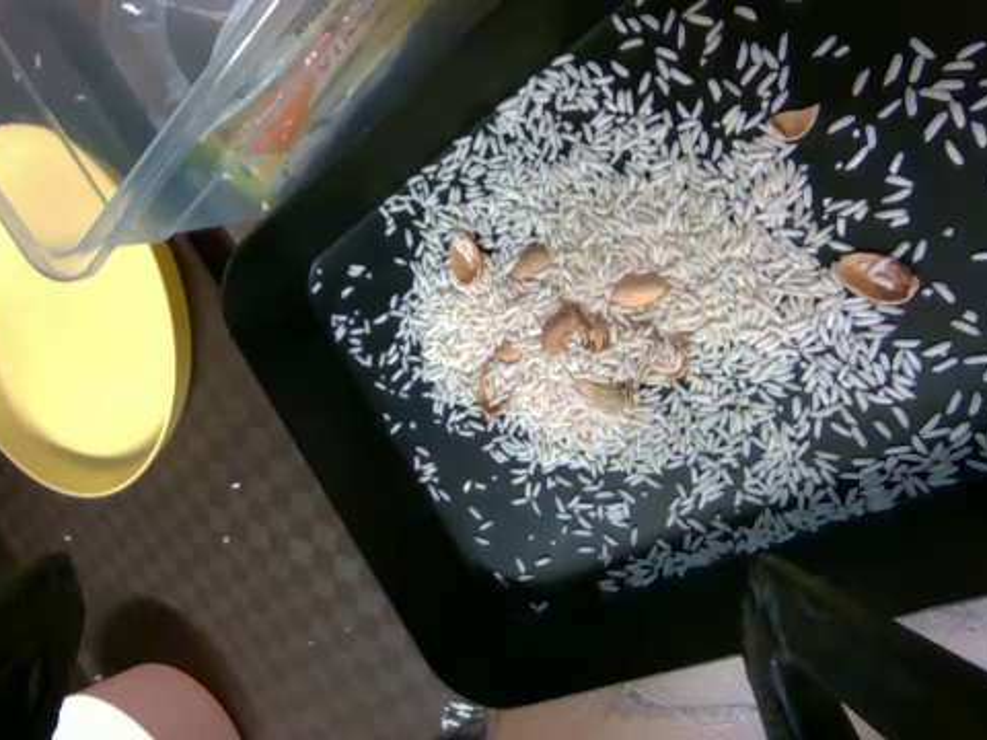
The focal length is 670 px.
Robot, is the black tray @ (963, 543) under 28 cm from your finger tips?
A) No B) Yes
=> B)
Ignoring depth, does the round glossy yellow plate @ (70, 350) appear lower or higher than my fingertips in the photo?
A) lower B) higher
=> B)
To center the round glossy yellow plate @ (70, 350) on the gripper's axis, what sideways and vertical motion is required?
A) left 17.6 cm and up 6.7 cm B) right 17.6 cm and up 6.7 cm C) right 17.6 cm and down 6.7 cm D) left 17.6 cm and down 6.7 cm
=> D)
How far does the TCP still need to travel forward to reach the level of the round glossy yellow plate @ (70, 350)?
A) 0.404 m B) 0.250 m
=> B)
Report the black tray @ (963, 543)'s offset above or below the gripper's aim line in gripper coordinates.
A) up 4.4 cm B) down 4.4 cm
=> B)
